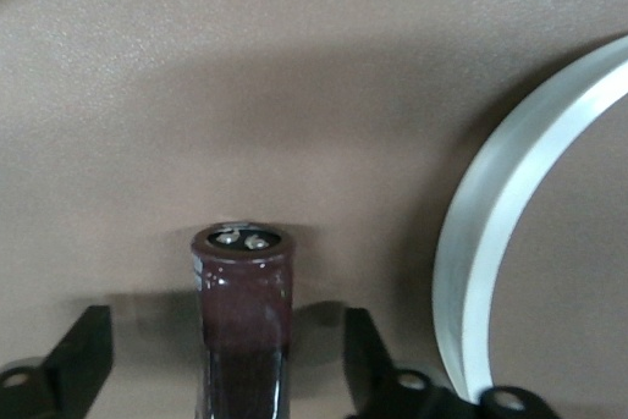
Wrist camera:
Along the horizontal axis, is the gripper to the left of the white curved strip? (yes/no)
Answer: yes
Taking the white curved strip as the fixed target, in which direction, right or left, must the dark maroon capacitor travel within the frame?
Answer: right
Direction in the image for moving the dark maroon capacitor to the white curved strip? Answer up or down.
Answer: up
